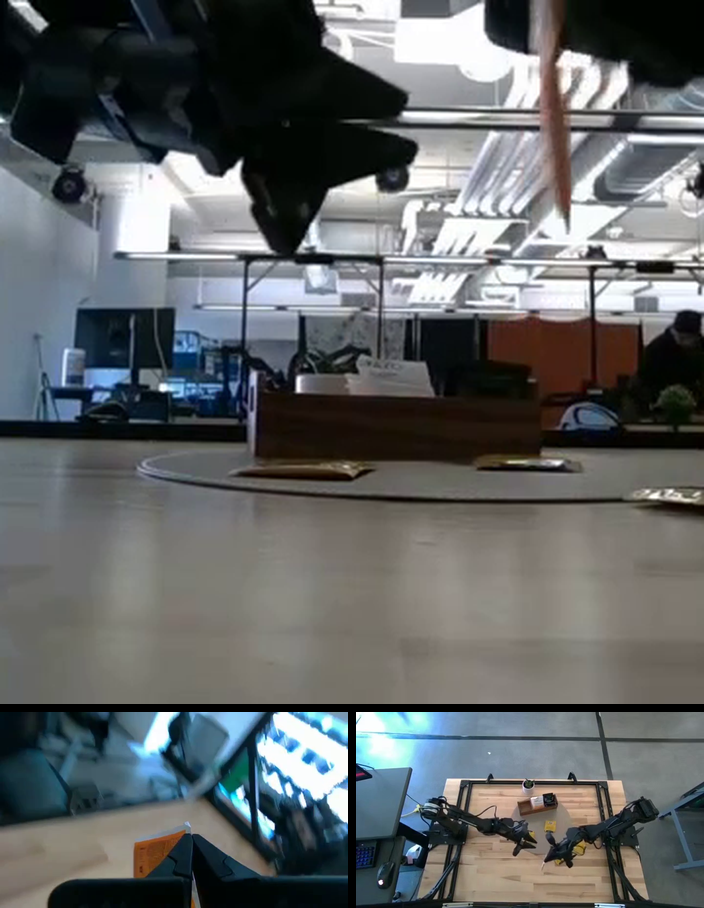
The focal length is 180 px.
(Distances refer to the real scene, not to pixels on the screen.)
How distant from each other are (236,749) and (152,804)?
329 mm

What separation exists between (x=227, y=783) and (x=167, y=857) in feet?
1.934

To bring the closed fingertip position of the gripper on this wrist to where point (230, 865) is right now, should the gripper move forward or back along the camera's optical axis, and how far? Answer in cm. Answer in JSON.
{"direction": "back", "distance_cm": 4.4}

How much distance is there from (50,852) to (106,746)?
2.590 metres

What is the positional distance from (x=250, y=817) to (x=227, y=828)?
0.101m

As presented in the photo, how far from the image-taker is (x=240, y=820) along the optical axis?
1.980 feet

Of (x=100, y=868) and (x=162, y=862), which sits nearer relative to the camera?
(x=162, y=862)

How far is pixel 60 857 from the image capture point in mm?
236

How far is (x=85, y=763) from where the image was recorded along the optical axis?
197.7cm

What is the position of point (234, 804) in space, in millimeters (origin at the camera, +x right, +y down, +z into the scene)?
(211, -22, 645)

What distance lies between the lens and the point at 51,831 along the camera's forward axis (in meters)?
0.256

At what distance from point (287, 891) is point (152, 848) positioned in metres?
0.095

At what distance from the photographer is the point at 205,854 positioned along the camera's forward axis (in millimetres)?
75

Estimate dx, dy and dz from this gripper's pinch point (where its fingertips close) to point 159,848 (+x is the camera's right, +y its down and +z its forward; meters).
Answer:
(-0.022, 0.007, 0.009)

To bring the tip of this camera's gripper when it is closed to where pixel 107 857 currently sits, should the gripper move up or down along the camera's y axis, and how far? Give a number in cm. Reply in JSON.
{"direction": "down", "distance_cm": 5.5}

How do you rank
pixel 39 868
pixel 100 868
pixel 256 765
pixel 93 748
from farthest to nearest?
pixel 93 748 → pixel 256 765 → pixel 100 868 → pixel 39 868

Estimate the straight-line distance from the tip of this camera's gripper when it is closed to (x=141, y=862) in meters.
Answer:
0.041

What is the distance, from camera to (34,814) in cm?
26.0

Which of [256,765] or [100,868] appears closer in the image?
[100,868]

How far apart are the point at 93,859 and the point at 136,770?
2.347 meters

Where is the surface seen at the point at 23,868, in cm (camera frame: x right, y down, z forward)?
(-18.1, 6.8, 20.6)

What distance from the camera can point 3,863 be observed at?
20.0 cm

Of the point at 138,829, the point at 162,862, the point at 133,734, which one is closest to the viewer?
the point at 162,862

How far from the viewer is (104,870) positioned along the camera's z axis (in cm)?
25.4

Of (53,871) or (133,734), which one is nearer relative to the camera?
(53,871)

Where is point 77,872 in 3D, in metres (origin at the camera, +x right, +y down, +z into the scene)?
(-0.133, 0.083, 0.233)

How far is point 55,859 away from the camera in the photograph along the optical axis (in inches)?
9.08
